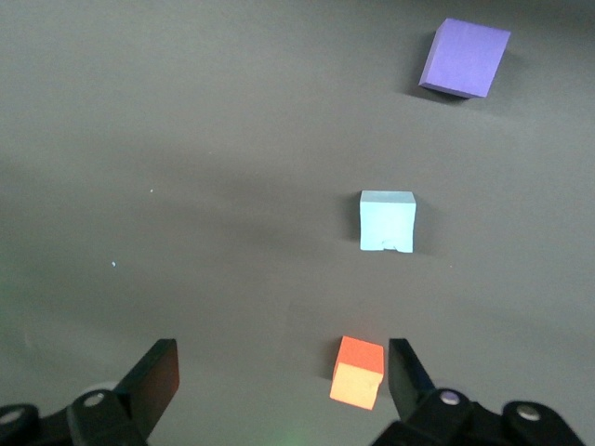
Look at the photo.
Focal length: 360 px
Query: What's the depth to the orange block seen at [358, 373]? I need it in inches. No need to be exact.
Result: About 19 inches
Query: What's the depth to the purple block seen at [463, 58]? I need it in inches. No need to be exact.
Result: About 14 inches
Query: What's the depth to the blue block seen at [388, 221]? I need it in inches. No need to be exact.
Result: About 16 inches
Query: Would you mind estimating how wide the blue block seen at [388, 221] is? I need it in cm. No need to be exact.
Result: About 6 centimetres
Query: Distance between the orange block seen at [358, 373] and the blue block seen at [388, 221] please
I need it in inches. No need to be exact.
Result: About 8 inches
